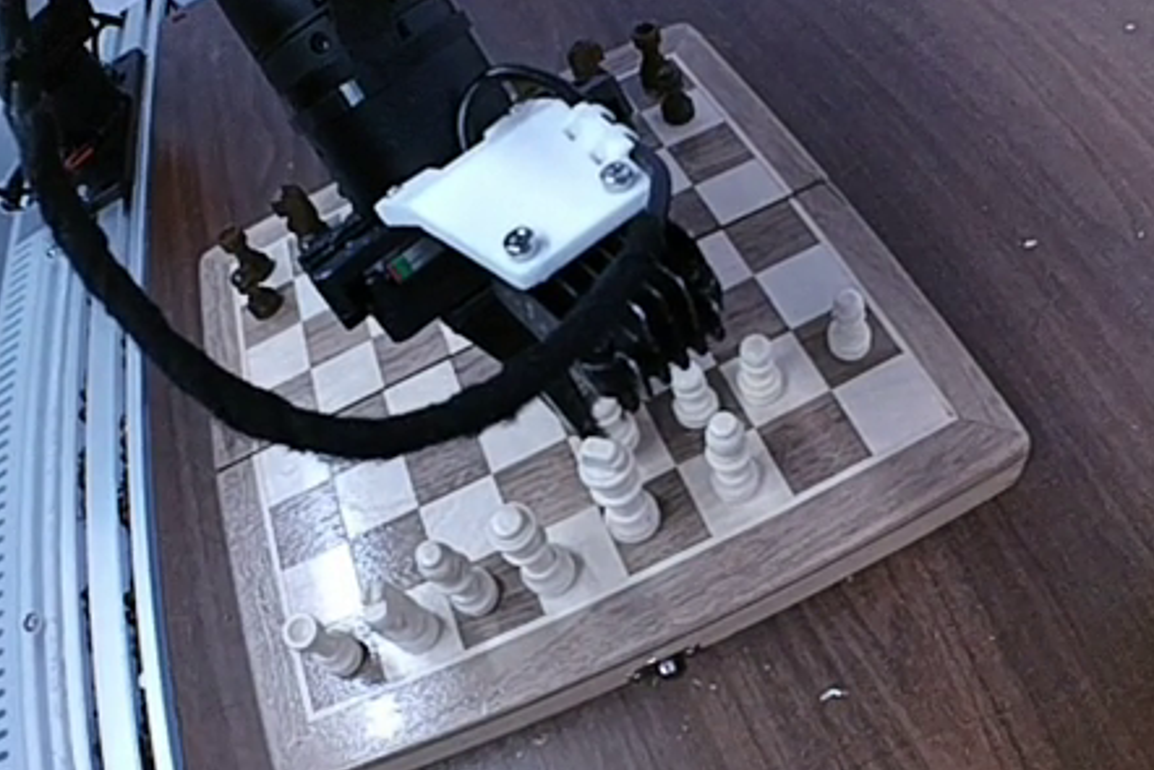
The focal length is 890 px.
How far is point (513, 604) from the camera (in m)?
0.292
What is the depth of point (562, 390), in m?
0.270
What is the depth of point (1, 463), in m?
0.429
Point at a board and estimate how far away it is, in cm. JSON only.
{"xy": [878, 447], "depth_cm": 29.0}
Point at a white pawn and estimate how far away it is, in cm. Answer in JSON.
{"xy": [612, 473], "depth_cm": 28.8}
